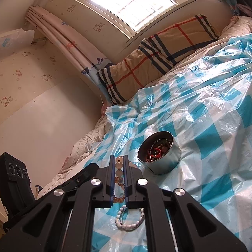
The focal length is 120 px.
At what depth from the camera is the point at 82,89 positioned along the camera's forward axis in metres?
1.309

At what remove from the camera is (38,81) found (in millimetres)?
915

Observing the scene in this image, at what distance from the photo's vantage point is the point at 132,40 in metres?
0.915

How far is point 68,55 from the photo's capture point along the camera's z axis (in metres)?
0.956

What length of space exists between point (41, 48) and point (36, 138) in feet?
4.185

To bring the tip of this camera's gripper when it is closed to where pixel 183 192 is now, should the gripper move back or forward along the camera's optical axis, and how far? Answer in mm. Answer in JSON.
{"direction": "back", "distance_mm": 68}

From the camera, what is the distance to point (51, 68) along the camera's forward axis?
1.090 m

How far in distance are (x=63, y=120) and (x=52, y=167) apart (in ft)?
1.463

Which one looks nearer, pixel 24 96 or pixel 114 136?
pixel 114 136

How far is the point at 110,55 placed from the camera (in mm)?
1071

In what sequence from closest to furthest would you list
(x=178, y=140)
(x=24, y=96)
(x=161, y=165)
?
(x=161, y=165)
(x=178, y=140)
(x=24, y=96)

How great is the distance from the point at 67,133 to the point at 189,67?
1.069m

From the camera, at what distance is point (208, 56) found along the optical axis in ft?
1.457

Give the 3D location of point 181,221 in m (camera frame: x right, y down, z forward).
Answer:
(0.029, 0.048, 0.041)

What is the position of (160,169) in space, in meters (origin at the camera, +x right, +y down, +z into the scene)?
(0.077, 0.095, 0.245)

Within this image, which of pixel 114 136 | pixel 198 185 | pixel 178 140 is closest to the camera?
pixel 198 185

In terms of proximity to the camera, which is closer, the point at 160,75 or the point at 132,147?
the point at 132,147

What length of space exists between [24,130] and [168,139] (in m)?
0.983

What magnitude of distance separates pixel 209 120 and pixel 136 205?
24.2 centimetres

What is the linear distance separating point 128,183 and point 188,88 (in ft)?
1.621

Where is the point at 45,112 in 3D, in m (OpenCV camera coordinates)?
(-0.707, -0.126, 0.881)

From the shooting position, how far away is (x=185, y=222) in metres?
0.039

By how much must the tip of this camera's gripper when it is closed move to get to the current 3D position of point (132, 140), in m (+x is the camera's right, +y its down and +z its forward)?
(0.029, 0.013, 0.308)

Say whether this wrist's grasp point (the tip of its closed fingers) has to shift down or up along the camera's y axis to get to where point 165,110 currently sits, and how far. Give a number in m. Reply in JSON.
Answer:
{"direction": "up", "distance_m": 0.095}

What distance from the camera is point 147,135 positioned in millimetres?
393

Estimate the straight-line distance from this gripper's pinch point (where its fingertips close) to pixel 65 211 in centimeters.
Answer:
8.3

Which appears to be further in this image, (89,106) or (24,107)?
(89,106)
